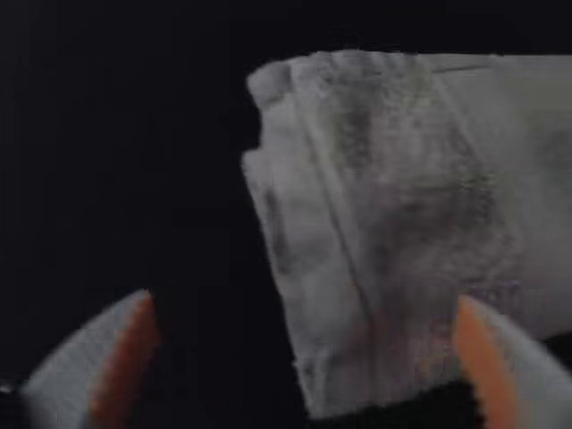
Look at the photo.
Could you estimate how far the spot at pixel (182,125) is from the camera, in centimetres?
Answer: About 15.6 cm from the camera.
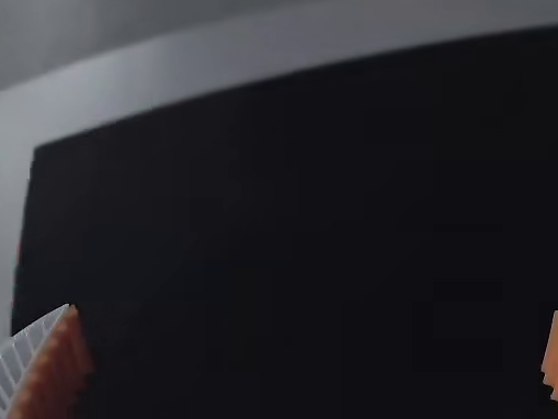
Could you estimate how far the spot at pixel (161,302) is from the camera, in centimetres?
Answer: About 51.1 cm from the camera.
